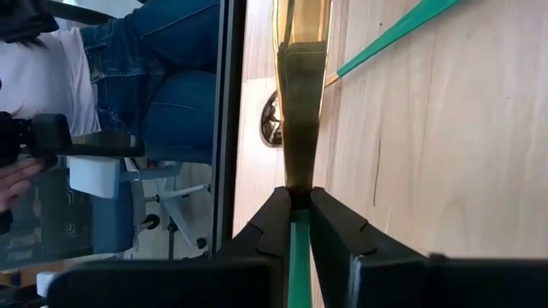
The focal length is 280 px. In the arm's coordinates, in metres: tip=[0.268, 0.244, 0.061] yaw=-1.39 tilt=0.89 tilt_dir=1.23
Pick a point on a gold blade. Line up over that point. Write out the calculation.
Gold blade: at (301, 128)
Going straight down, the gripper lands at: (374, 190)
Error right in the picture ≈ 0.013 m (as if seen from straight overhead; perspective puts the point's pixel left of the landing spot)
Error up in the picture ≈ 0.025 m
Picture right, in the arm's axes = (cos(yaw), sin(yaw)) = (cos(-1.39), sin(-1.39)) = (0.180, -0.984)
Picture up, in the arm's axes = (-sin(yaw), cos(yaw)) = (0.984, 0.180)
Move = error right × picture right + error up × picture up = 0.013 × (0.180, -0.984) + 0.025 × (0.984, 0.180) = (0.027, -0.008) m
New position = tip + move = (0.268, 0.244) + (0.027, -0.008) = (0.295, 0.236) m
Distance to move = √(0.027² + (-0.008)²) = 0.028 m
Lined up already (within 0.02 m)? 0.028 ≥ 0.02, so no
